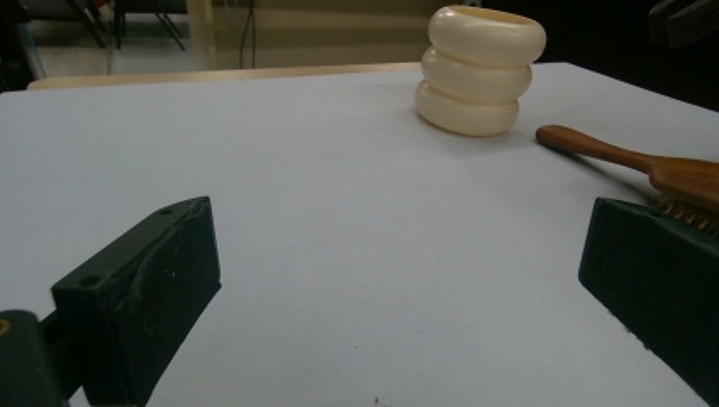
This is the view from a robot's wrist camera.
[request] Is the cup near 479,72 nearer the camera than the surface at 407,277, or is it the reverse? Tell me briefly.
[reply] That's the surface at 407,277.
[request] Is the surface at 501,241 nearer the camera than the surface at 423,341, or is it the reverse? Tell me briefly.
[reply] That's the surface at 423,341.
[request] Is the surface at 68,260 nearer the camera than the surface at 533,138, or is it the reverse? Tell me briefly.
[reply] That's the surface at 68,260.
